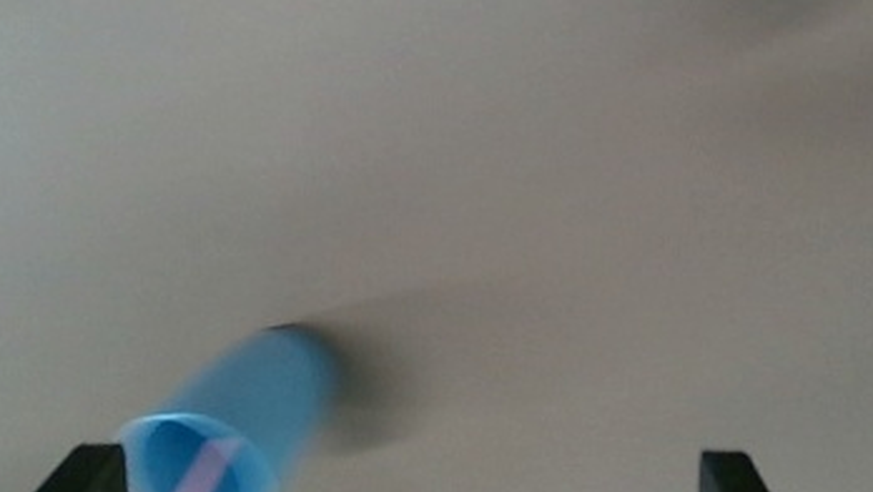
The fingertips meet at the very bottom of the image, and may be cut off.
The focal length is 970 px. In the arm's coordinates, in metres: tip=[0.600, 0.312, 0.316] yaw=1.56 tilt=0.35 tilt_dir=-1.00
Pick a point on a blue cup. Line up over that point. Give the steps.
Blue cup: pixel (262, 397)
Spot straight below the gripper: (659, 47)
Offset right in the picture ~ -0.193 m
Offset up in the picture ~ -0.189 m
Picture right, in the arm's axes = (cos(yaw), sin(yaw)) = (cos(1.56), sin(1.56)) = (0.011, 1.000)
Picture up, in the arm's axes = (-sin(yaw), cos(yaw)) = (-1.000, 0.011)
Move = offset right * picture right + offset up * picture up = -0.193 * (0.011, 1.000) + (-0.189) * (-1.000, 0.011) = (0.187, -0.195) m
Target = tip + move = (0.600, 0.312) + (0.187, -0.195) = (0.787, 0.117) m
Distance to move = sqrt(0.187**2 + (-0.195)**2) = 0.270 m
Already lined up (within 0.02 m)? 0.270 >= 0.02, so no
